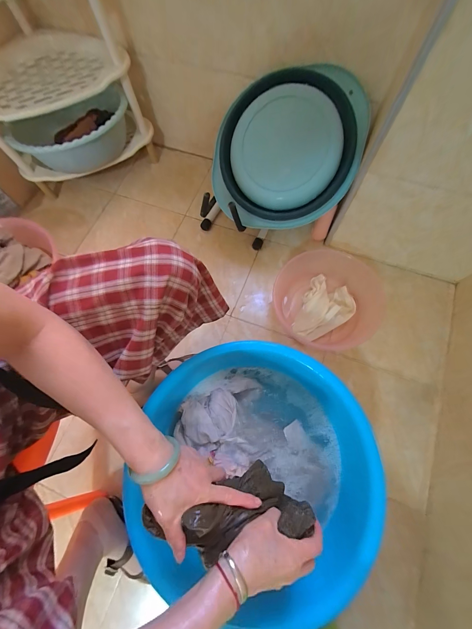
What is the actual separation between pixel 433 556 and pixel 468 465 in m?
0.210

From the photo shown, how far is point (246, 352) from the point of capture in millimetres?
580

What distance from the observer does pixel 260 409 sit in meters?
0.625

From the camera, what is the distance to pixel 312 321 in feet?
2.382

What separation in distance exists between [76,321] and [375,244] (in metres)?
0.797

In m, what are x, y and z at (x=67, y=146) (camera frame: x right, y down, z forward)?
(-0.477, -0.476, 0.706)

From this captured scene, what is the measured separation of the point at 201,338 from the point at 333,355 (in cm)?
39.3

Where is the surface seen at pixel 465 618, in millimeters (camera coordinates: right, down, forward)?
(404, 533, 437)

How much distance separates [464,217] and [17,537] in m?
1.010

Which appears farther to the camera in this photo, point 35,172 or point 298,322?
point 35,172

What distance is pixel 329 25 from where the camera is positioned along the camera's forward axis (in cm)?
58.8

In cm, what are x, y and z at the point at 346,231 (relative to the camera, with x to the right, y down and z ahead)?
(33.8, -25.4, 75.9)

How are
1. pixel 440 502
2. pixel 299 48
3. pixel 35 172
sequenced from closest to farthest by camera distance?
1. pixel 440 502
2. pixel 299 48
3. pixel 35 172

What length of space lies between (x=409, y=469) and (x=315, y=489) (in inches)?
9.93

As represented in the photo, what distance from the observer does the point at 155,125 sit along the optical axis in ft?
3.050

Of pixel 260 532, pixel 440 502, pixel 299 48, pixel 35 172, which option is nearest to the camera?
pixel 260 532

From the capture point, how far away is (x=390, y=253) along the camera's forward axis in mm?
763

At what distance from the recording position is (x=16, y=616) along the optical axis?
0.919 ft

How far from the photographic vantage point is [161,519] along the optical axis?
12.08 inches

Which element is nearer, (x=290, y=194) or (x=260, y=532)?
(x=260, y=532)

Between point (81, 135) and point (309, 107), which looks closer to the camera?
point (309, 107)

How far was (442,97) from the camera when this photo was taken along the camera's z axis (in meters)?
0.412

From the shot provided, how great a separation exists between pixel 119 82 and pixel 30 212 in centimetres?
53.2
